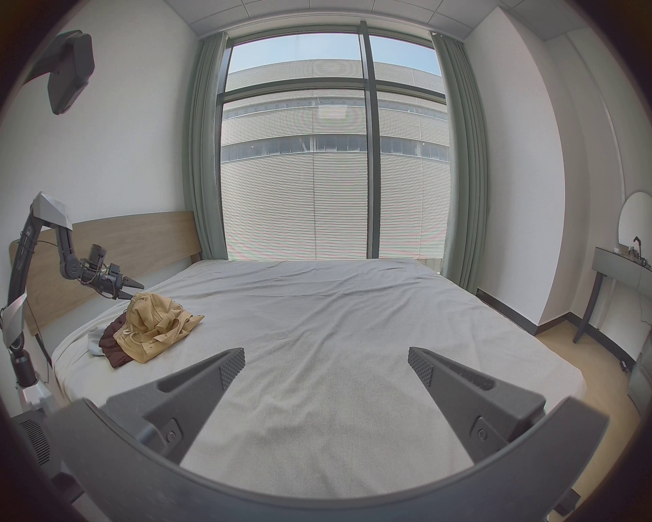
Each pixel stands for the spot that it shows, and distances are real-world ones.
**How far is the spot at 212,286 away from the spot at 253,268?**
0.37 metres.

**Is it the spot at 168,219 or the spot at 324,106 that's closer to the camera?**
The spot at 168,219.

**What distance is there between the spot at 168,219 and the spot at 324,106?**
1.65 metres.

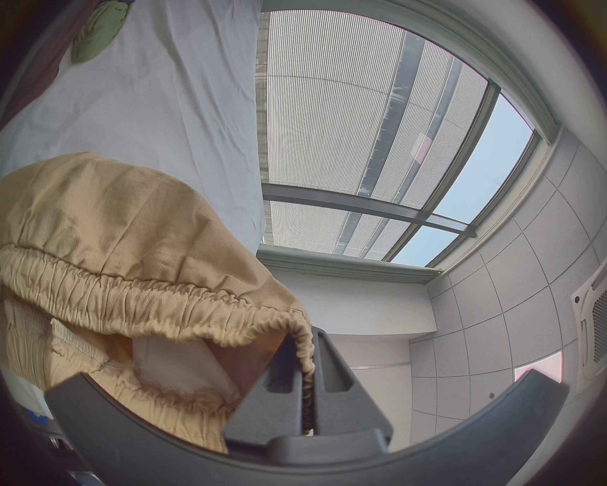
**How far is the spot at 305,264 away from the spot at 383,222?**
1.03 metres.

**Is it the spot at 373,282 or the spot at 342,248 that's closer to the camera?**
The spot at 342,248.

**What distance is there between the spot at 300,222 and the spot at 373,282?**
1.45 metres.

